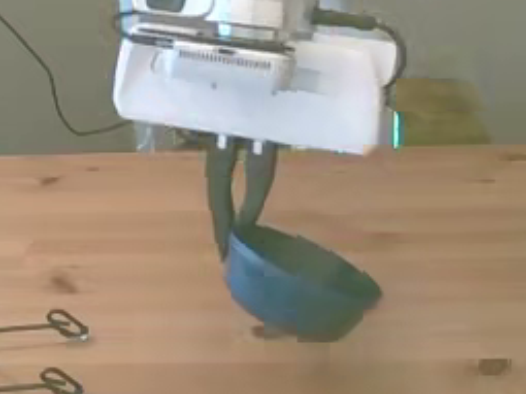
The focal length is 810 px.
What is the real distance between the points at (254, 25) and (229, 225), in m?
0.151
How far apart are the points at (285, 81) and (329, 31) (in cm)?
4.5
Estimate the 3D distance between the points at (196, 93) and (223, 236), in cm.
10.8
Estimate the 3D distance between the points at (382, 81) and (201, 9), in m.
0.134
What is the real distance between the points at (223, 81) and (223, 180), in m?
0.073
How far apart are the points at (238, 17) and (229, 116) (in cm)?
7.4
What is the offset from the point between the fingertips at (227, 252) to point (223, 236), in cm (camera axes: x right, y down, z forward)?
-0.3, -1.3, -1.4
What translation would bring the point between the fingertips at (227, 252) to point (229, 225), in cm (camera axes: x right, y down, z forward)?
0.2, -2.1, -1.7
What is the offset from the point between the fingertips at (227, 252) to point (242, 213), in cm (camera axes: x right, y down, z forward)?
1.1, -3.0, -2.2
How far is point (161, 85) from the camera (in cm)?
59.0
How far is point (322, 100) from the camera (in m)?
0.558
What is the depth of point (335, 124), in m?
0.559
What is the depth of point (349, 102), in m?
0.553
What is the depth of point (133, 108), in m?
0.600
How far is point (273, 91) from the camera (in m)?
0.567
